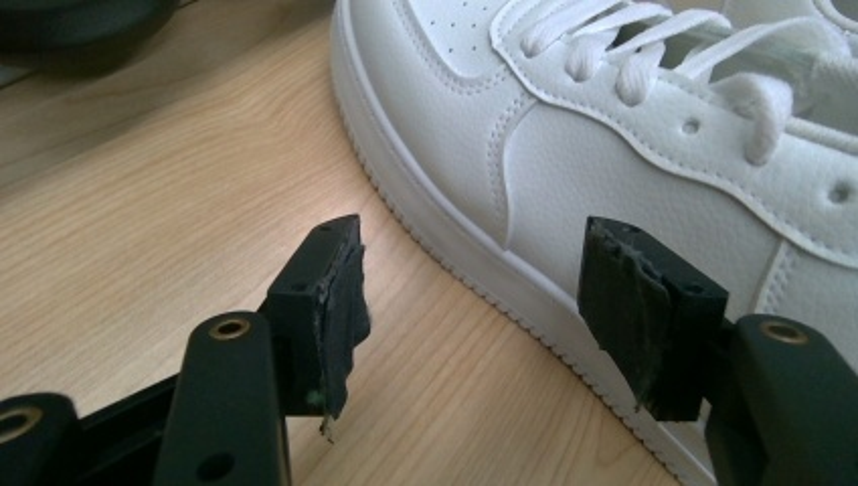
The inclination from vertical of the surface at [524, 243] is 21°.
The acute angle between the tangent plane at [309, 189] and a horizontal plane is 0°.
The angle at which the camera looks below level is 62°.
